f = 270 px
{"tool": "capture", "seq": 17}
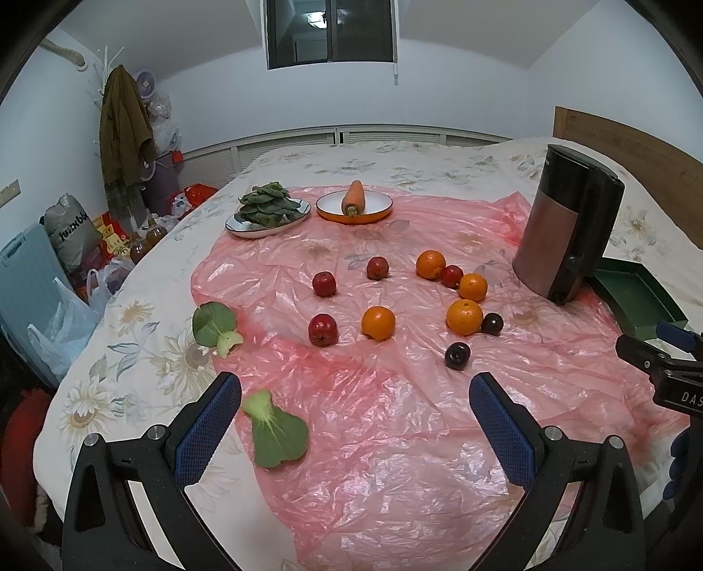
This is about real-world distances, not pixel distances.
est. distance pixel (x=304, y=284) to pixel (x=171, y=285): 256 mm
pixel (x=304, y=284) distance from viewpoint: 372 mm
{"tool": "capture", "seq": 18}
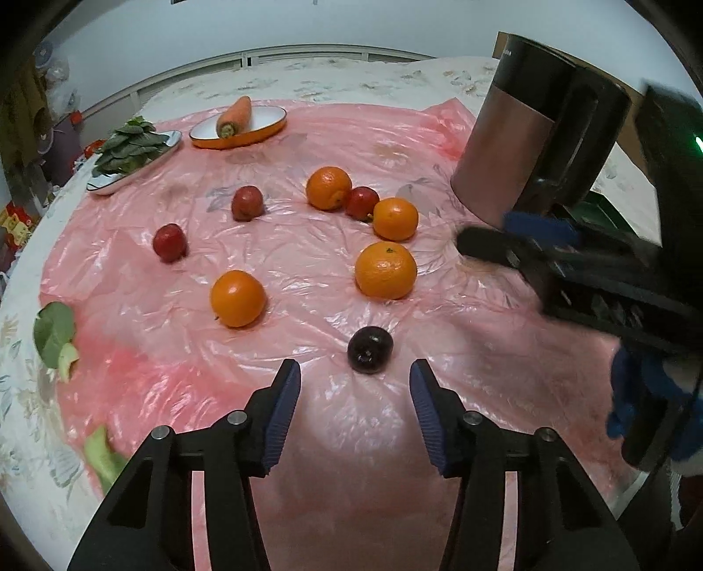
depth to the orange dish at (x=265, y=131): 343 mm
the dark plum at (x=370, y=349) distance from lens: 149 mm
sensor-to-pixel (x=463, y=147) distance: 352 mm
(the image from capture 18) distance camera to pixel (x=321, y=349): 165 mm
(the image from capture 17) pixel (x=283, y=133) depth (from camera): 1708 mm
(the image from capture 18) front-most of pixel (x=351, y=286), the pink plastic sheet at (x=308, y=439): the pink plastic sheet at (x=308, y=439)
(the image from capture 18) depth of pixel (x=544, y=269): 86 mm
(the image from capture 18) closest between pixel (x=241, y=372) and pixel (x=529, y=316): pixel (x=241, y=372)
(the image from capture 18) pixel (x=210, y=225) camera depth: 222 mm
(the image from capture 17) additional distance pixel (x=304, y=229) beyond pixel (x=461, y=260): 85 mm
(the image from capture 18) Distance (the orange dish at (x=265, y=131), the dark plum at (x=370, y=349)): 371 mm
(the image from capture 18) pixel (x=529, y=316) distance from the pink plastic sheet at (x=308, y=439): 192 mm
